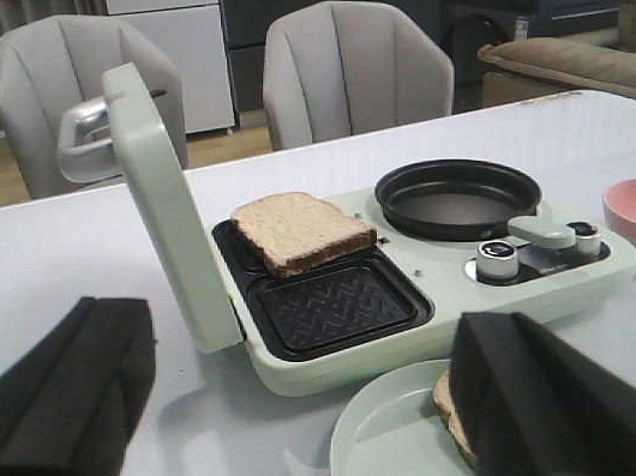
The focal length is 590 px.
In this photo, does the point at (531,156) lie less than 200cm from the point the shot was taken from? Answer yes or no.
yes

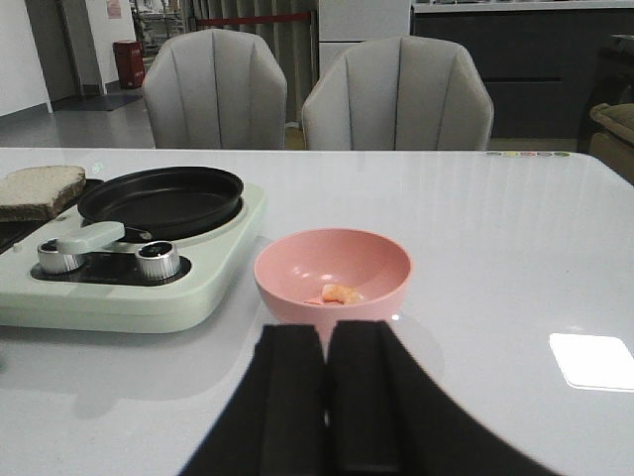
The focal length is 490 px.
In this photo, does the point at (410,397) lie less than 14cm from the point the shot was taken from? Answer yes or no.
yes

